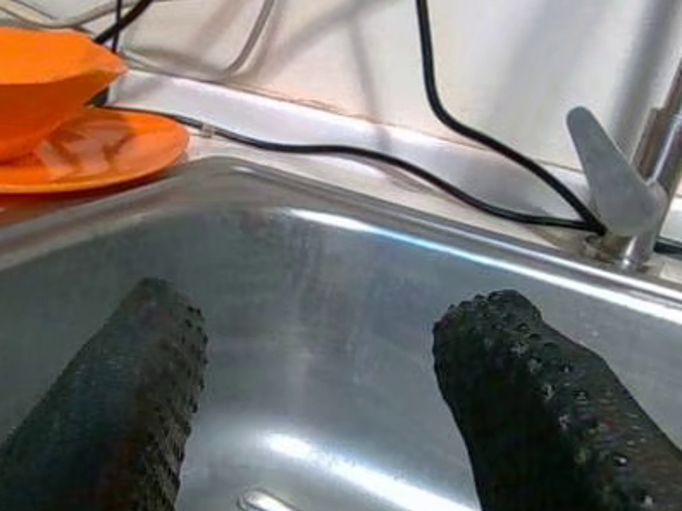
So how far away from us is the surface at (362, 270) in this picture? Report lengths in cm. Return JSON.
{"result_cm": 41.9}
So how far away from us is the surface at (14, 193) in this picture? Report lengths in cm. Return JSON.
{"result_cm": 34.0}
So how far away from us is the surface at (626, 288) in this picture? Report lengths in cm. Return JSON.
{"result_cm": 38.7}
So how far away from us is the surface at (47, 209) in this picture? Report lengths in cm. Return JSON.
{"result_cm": 33.2}
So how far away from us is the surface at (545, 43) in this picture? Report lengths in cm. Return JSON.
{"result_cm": 45.6}
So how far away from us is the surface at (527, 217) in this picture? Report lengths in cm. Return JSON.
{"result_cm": 45.5}
